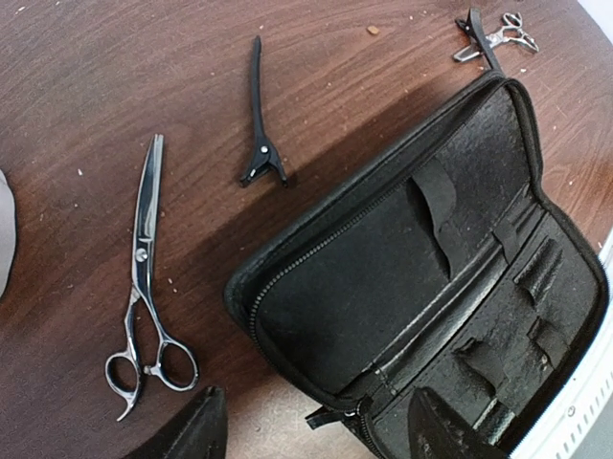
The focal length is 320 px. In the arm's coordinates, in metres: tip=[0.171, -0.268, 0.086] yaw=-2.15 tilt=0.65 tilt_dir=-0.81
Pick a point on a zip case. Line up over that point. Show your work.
Zip case: pixel (383, 277)
Going straight down, the gripper lands at: (301, 377)
Error right in the image ≈ 0.040 m
Error up in the image ≈ 0.045 m
Image right, in the arm's axes = (cos(yaw), sin(yaw)) = (cos(-2.15), sin(-2.15)) = (-0.547, -0.837)
Image up, in the arm's axes = (-sin(yaw), cos(yaw)) = (0.837, -0.547)
Move = error right · image right + error up · image up = 0.040 · (-0.547, -0.837) + 0.045 · (0.837, -0.547) = (0.016, -0.058) m
New position = tip + move = (0.171, -0.268) + (0.016, -0.058) = (0.187, -0.326) m
Distance to move = √(0.016² + (-0.058)²) = 0.060 m
Lined up to begin with (within 0.02 m)? 0.060 ≥ 0.02, so no
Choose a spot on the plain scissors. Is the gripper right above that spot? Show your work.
Plain scissors: pixel (142, 272)
Going straight down, the gripper lands at: (301, 377)
Error right in the image ≈ -0.085 m
Error up in the image ≈ 0.047 m
Image right, in the arm's axes = (cos(yaw), sin(yaw)) = (cos(-2.15), sin(-2.15)) = (-0.547, -0.837)
Image up, in the arm's axes = (-sin(yaw), cos(yaw)) = (0.837, -0.547)
Move = error right · image right + error up · image up = -0.085 · (-0.547, -0.837) + 0.047 · (0.837, -0.547) = (0.086, 0.045) m
New position = tip + move = (0.171, -0.268) + (0.086, 0.045) = (0.257, -0.223) m
Distance to move = √(0.086² + 0.045²) = 0.097 m
Lined up (within 0.02 m)? 0.097 ≥ 0.02, so no
